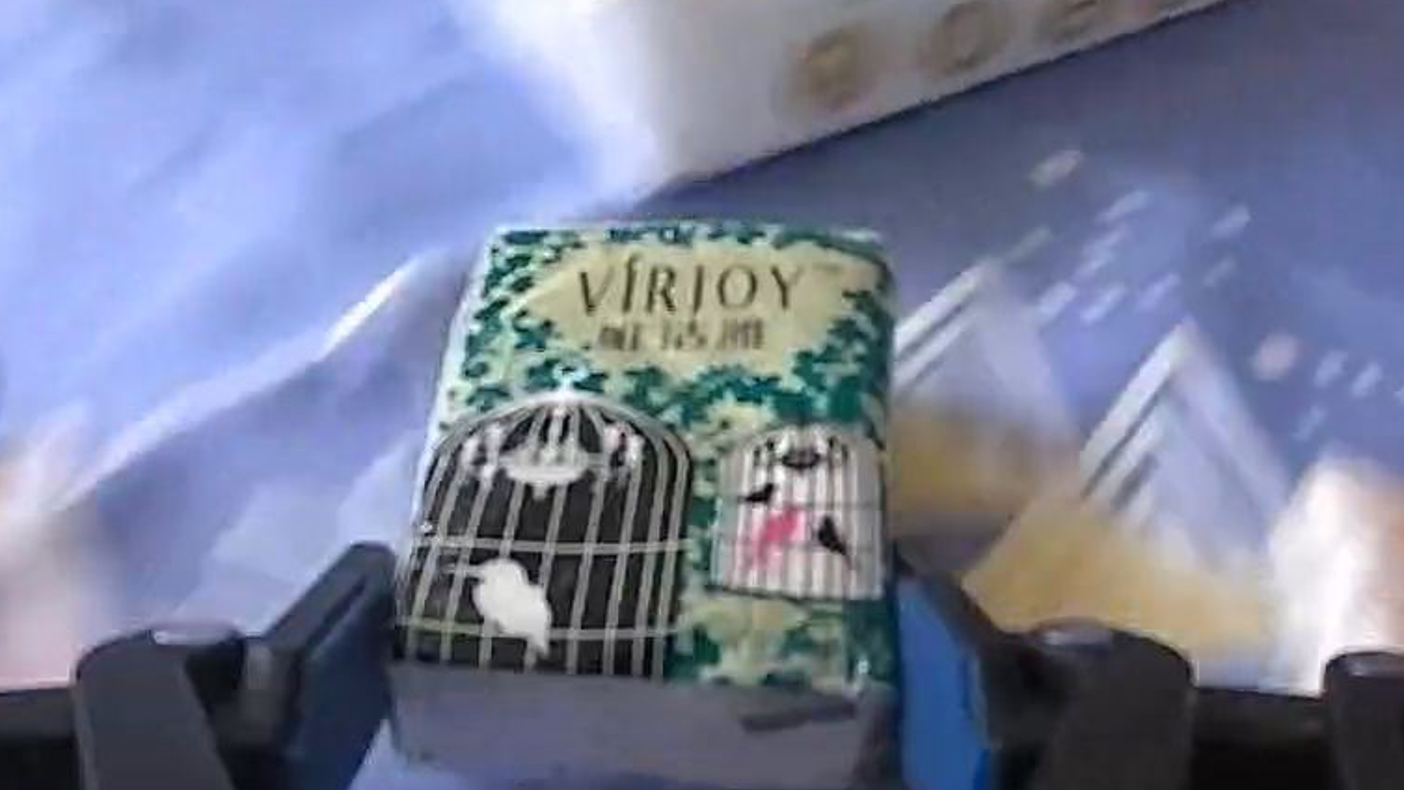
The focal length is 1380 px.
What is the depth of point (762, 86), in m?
0.224
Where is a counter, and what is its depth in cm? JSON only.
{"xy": [107, 95], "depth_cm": 28.8}
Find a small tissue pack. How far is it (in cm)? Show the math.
Position in the image: (656, 487)
Opposite edges: (422, 487), (885, 513)
Span in the image = √((885 - 422)² + (513 - 487)²) = 464 px
True span ≈ 4.3 cm
Distance = focal length · true span / span in the image = 1380 · 4.3 / 464 = 12.8 cm
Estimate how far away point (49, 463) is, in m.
0.200
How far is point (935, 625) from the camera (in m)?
0.105
